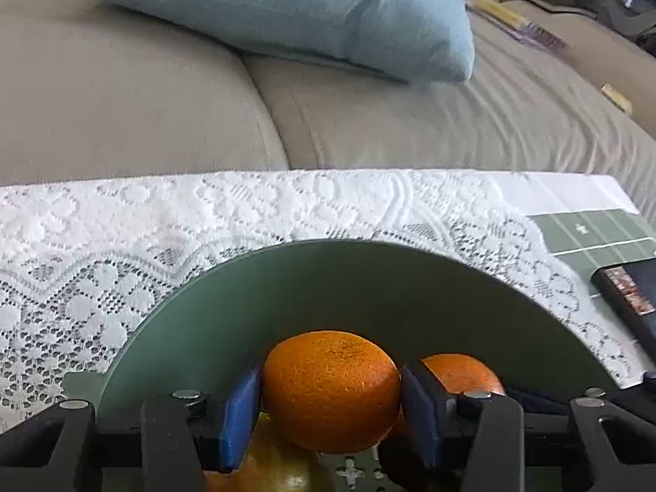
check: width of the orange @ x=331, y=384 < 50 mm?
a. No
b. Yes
b. Yes
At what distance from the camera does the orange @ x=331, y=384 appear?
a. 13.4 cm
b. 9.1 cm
a. 13.4 cm
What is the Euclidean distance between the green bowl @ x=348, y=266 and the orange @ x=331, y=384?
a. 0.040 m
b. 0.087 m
b. 0.087 m
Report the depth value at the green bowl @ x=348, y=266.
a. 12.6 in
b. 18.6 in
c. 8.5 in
c. 8.5 in
